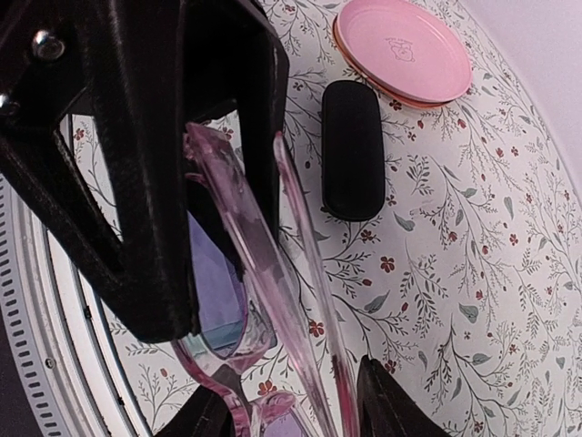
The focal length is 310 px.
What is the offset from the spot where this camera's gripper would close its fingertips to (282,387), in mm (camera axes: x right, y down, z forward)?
(-10, 103, 161)

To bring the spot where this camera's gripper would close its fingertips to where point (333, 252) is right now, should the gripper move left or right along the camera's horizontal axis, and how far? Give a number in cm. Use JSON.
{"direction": "right", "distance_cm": 3.8}

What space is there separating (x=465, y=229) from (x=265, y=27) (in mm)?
328

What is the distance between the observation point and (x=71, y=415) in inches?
8.15

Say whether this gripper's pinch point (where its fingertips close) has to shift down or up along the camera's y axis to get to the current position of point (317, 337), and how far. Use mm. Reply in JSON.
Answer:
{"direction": "down", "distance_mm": 59}

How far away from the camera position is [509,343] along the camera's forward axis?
299 mm

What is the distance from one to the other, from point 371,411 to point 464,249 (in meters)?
0.298

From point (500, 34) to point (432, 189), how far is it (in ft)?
1.418

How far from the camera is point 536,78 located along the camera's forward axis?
1.365ft

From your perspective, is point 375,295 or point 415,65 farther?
point 415,65

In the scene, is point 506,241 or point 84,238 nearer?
point 84,238

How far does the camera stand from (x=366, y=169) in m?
0.288

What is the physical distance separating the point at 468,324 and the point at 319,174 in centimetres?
23.8

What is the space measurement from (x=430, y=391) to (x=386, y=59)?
39.8cm

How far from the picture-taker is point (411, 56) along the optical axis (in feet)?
1.194

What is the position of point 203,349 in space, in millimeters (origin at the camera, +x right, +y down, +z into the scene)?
(-21, 31, 67)

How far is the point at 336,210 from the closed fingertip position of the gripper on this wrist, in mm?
200

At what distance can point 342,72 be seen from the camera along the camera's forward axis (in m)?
0.356

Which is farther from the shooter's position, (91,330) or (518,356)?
(518,356)

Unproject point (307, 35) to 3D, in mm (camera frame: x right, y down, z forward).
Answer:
(21, -242, 367)

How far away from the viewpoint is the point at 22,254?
0.238 m

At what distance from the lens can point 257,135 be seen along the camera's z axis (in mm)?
93

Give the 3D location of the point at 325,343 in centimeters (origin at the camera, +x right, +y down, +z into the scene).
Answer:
(3.0, 11.8, 27.1)

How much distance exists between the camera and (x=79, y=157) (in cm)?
27.7

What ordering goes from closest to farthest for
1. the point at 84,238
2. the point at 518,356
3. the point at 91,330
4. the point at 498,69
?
the point at 84,238, the point at 91,330, the point at 518,356, the point at 498,69

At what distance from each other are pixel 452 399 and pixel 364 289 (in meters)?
0.171

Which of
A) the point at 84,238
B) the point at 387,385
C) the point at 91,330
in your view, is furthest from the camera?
the point at 91,330
